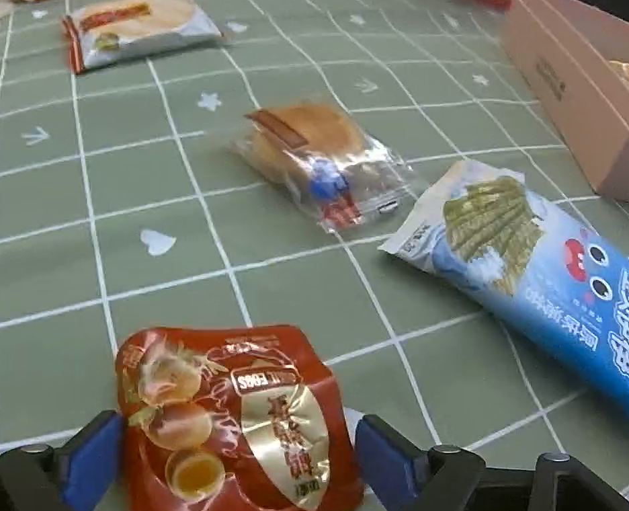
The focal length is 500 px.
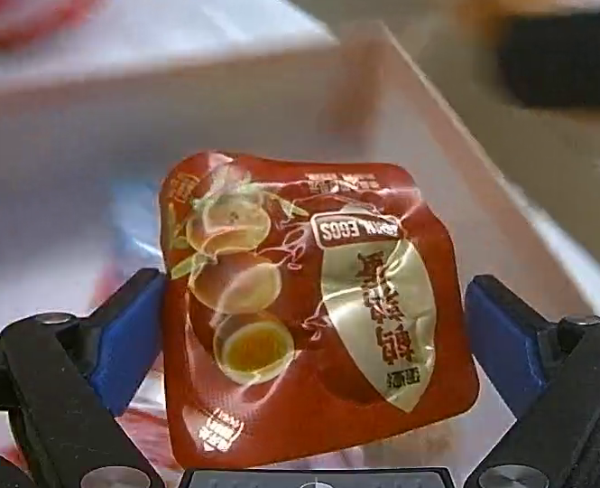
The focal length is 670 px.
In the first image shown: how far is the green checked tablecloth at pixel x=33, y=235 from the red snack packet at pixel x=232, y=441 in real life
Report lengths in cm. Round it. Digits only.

14

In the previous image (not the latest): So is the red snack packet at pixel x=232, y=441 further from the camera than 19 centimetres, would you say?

No.

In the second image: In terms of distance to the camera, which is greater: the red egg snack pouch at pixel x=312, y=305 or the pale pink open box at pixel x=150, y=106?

pale pink open box

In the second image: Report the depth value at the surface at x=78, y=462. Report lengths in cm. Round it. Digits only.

7

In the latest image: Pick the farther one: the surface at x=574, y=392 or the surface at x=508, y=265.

surface at x=508, y=265

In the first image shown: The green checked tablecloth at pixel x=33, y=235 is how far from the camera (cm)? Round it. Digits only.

20

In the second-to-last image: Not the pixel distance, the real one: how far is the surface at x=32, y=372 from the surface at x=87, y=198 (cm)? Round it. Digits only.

9

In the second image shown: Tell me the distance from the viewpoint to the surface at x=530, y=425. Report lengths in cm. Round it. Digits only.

8

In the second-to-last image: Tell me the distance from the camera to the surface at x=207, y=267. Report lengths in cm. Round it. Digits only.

20

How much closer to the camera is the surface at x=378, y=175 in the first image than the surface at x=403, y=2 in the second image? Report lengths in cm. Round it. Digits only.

158

